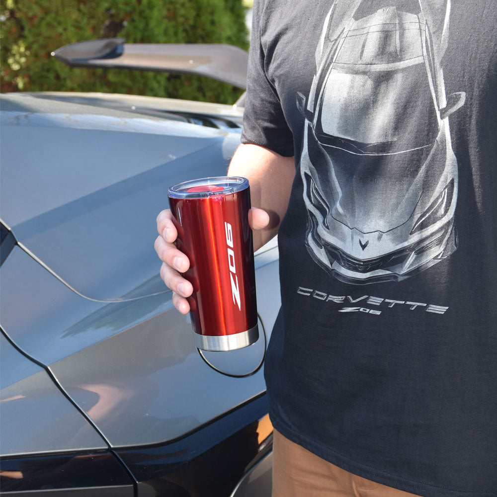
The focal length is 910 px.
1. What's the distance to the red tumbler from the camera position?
91.2 cm
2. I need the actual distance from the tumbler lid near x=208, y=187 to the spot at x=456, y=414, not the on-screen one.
33.0 cm
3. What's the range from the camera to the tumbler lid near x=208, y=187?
92.6 cm
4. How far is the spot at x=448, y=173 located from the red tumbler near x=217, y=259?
24.3 cm
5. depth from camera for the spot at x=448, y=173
82.7 cm
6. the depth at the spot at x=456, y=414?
84.8 cm
